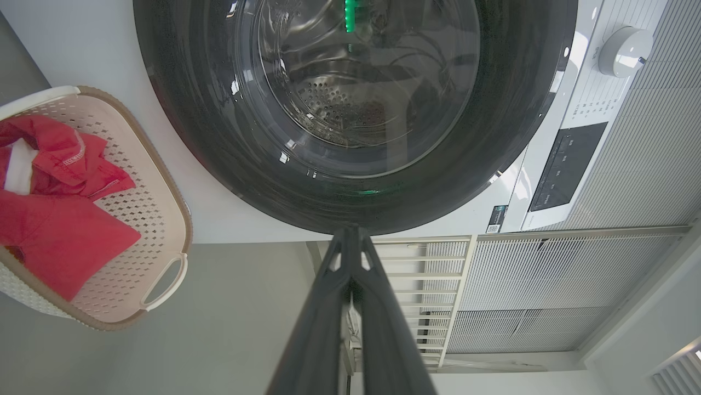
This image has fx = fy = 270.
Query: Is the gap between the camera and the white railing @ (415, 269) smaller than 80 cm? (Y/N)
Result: N
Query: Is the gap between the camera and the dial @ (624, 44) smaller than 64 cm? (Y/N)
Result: Y
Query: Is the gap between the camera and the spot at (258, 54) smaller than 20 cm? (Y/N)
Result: N
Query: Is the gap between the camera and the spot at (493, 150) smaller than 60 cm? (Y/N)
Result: Y
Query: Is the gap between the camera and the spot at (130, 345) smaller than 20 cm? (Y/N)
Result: N
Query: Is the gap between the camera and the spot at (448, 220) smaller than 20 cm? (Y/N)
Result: N
